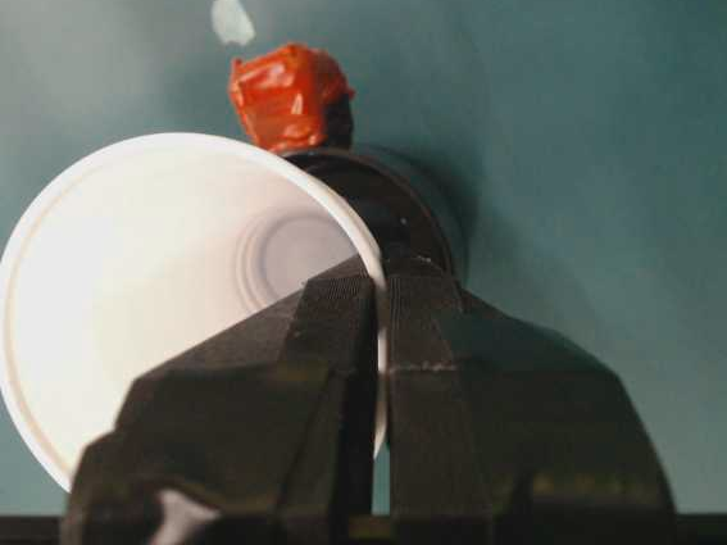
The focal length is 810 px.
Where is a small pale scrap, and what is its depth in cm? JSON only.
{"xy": [232, 25], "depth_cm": 26.2}
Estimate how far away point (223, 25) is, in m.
0.26
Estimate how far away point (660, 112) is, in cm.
25.2
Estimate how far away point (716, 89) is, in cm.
24.9
